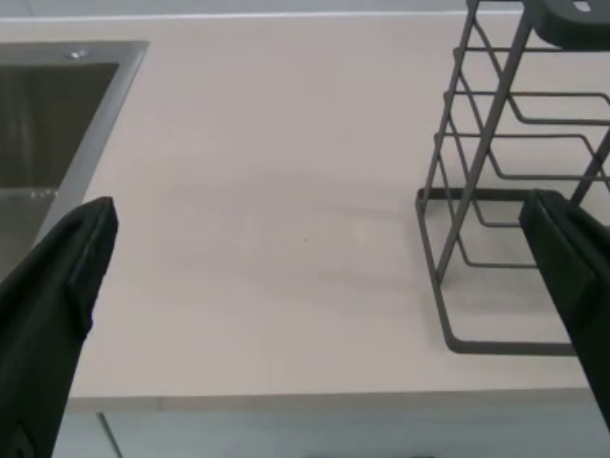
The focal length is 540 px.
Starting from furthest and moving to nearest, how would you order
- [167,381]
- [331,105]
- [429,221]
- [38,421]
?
[331,105] → [429,221] → [167,381] → [38,421]

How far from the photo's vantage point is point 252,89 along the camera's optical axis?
55.2cm

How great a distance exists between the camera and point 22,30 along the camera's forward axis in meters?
0.658

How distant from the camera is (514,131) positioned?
512 mm

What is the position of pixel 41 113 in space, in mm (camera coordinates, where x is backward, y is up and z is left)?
(-608, 133, 303)

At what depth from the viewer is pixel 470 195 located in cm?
29.4

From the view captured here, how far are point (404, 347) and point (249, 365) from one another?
94 mm

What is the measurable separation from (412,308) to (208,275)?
137 millimetres

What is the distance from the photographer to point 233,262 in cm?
37.2

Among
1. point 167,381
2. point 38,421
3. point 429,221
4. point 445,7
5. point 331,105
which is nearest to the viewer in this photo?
point 38,421

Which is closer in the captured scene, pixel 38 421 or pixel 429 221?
pixel 38 421

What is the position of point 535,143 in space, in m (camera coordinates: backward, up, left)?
(-0.493, 0.077, -0.208)

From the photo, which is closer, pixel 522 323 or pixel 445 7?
pixel 522 323

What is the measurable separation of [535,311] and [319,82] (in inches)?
13.03

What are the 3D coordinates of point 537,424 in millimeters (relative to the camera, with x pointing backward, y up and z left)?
(-357, -130, -154)

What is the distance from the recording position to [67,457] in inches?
14.16

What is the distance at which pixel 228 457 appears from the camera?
36.8 centimetres

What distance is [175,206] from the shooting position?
1.354ft

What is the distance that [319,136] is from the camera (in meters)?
0.490

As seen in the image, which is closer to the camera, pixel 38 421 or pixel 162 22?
pixel 38 421

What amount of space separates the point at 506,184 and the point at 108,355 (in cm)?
33.0

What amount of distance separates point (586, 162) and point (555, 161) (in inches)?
1.09

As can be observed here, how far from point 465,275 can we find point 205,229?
0.187 metres
